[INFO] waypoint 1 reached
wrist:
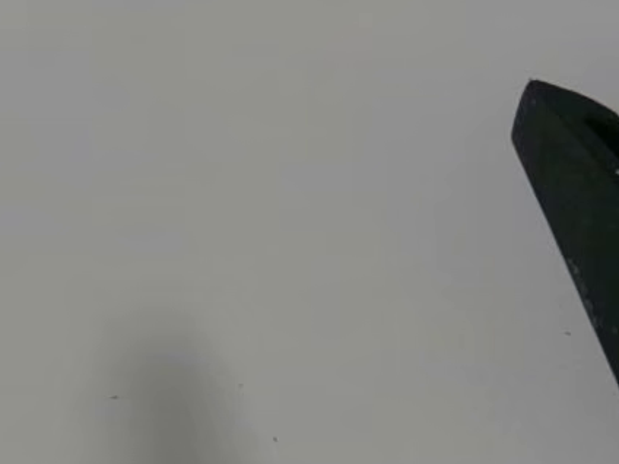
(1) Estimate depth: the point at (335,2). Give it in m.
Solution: 0.289
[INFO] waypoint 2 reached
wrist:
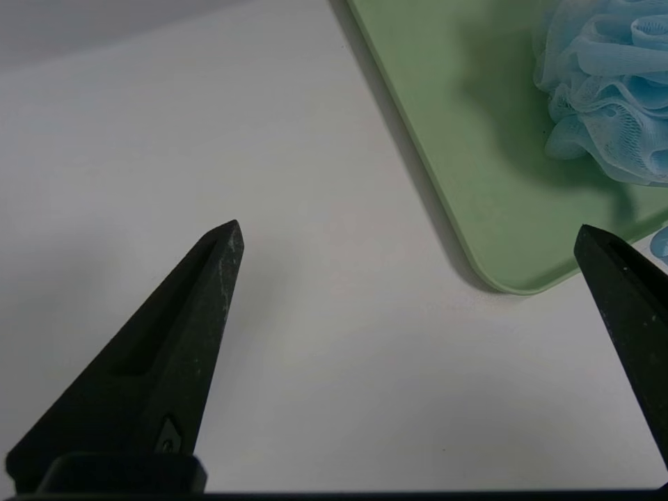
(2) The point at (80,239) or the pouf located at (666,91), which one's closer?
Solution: pouf located at (666,91)
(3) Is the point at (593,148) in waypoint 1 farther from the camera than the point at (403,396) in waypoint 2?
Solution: no
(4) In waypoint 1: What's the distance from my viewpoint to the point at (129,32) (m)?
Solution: 0.269
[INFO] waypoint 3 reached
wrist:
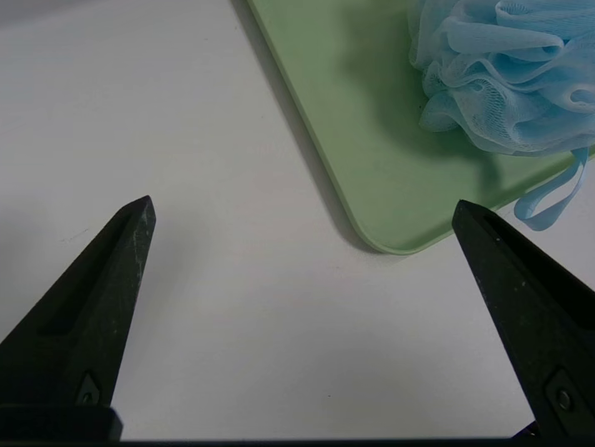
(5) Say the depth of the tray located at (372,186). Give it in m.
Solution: 0.268
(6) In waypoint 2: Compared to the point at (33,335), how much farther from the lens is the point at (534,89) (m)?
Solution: 0.056
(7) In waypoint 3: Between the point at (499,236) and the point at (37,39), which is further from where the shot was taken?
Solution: point at (37,39)
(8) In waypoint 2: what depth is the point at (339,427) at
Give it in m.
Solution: 0.233
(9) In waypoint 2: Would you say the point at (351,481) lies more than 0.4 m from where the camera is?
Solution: no
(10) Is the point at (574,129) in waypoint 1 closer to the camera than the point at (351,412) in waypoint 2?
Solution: yes
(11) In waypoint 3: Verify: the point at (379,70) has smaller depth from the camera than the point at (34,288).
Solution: no
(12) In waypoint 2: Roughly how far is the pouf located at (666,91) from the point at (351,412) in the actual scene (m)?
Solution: 0.220
